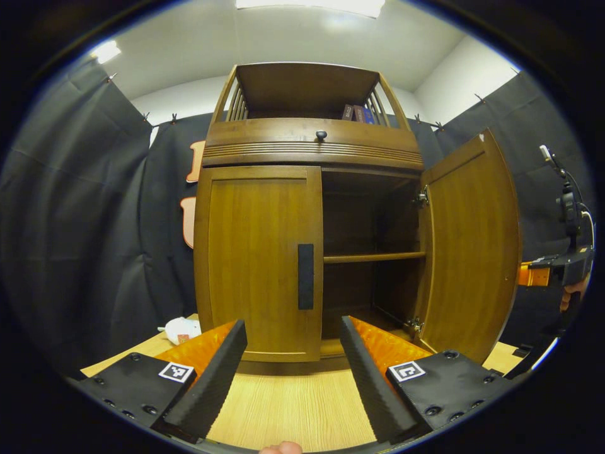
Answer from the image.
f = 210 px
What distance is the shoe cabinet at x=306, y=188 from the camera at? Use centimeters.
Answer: 43.0 cm.
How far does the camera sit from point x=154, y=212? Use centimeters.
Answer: 92.9 cm.
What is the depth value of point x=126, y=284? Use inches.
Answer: 27.2 in.
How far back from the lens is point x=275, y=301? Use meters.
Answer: 0.403 m.
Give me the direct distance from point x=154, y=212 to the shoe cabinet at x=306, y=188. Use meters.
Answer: 0.988 m.
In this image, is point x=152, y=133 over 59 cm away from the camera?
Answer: Yes.
